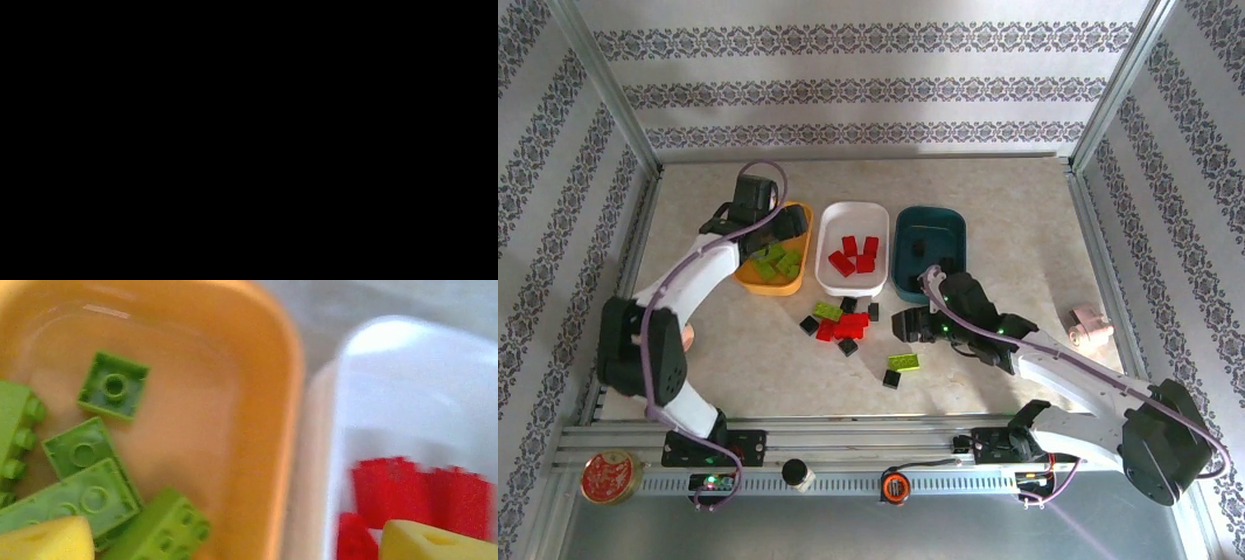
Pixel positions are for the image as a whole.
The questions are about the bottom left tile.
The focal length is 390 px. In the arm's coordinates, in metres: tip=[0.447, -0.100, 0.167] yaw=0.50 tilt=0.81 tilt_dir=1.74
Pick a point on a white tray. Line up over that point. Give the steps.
White tray: pixel (368, 354)
Spot straight below the gripper: (162, 527)
Offset right in the image: about 0.126 m
Offset up in the image: about 0.108 m
Image right, in the arm's axes = (cos(yaw), sin(yaw)) = (cos(0.50), sin(0.50)) = (0.878, 0.479)
Image up, in the arm's axes = (-sin(yaw), cos(yaw)) = (-0.479, 0.878)
Move = offset right * image right + offset up * image up = 0.126 * (0.878, 0.479) + 0.108 * (-0.479, 0.878) = (0.059, 0.155) m
Target = tip + move = (0.447, -0.100) + (0.059, 0.155) = (0.506, 0.055) m
Distance to move = sqrt(0.059^2 + 0.155^2) = 0.166 m
Lined up already (within 0.02 m)? 0.166 >= 0.02, so no
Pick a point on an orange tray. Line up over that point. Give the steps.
Orange tray: pixel (270, 354)
Spot straight below the gripper: (162, 527)
Offset right in the image: about 0.051 m
Offset up in the image: about 0.093 m
Image right, in the arm's axes = (cos(yaw), sin(yaw)) = (cos(0.50), sin(0.50)) = (0.878, 0.479)
Image up, in the arm's axes = (-sin(yaw), cos(yaw)) = (-0.479, 0.878)
Move = offset right * image right + offset up * image up = 0.051 * (0.878, 0.479) + 0.093 * (-0.479, 0.878) = (0.000, 0.106) m
Target = tip + move = (0.447, -0.100) + (0.000, 0.106) = (0.447, 0.006) m
Distance to move = sqrt(0.000^2 + 0.106^2) = 0.106 m
Lined up already (within 0.02 m)? 0.106 >= 0.02, so no
